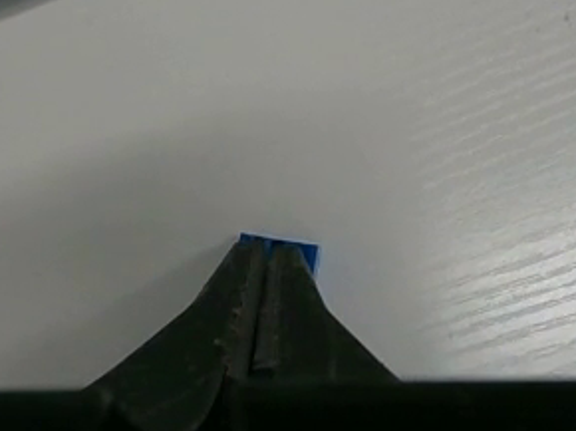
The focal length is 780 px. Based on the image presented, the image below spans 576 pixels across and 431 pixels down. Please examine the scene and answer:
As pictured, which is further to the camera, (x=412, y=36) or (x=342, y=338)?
(x=412, y=36)

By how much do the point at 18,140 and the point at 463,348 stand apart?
4.05 inches

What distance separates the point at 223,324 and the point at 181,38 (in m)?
0.084

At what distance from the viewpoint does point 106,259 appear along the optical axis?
164 mm

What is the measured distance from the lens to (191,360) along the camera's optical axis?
0.090 m

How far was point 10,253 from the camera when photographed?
0.166 meters

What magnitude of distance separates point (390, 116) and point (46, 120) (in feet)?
0.242

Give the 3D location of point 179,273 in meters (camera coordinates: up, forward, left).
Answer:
(-0.012, 0.162, 0.022)

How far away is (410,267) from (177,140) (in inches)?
2.17

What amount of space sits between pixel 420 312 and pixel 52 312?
0.076 m

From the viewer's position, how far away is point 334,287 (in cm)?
15.8

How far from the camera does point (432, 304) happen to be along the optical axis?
15.6 cm

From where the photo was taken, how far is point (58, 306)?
0.164 metres

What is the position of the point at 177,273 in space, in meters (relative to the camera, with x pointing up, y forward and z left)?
(-0.012, 0.162, 0.023)

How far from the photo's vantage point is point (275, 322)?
0.337 feet

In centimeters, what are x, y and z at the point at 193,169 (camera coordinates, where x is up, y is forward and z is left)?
(1.0, 16.3, 2.0)

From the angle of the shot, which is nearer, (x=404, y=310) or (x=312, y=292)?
(x=312, y=292)

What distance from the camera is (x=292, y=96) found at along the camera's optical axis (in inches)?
6.39

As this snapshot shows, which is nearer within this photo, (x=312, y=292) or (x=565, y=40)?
(x=312, y=292)

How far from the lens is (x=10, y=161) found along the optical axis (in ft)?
0.551
